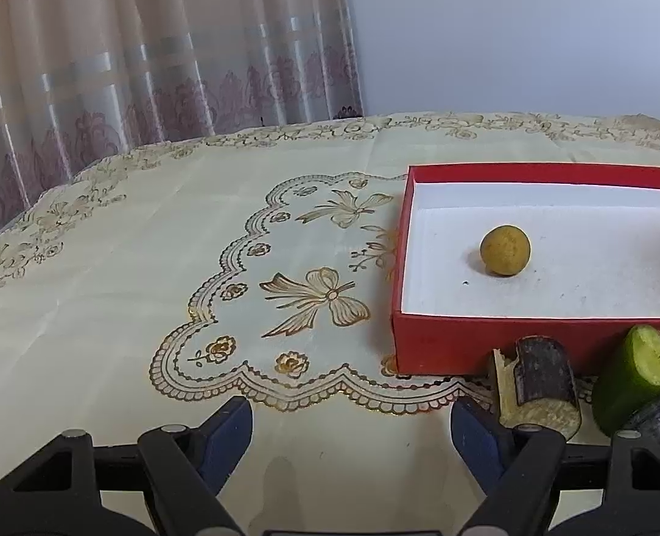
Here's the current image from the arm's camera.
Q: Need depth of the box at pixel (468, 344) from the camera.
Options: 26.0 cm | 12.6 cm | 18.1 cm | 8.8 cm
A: 18.1 cm
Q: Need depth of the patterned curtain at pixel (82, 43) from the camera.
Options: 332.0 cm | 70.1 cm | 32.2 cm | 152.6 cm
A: 70.1 cm
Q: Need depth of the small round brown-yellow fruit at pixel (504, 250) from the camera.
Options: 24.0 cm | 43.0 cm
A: 24.0 cm
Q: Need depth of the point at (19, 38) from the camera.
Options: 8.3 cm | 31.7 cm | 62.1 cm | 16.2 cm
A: 62.1 cm
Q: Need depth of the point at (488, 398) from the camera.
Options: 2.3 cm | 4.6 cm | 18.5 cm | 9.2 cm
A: 18.5 cm
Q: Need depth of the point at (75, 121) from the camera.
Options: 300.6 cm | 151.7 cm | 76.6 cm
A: 76.6 cm
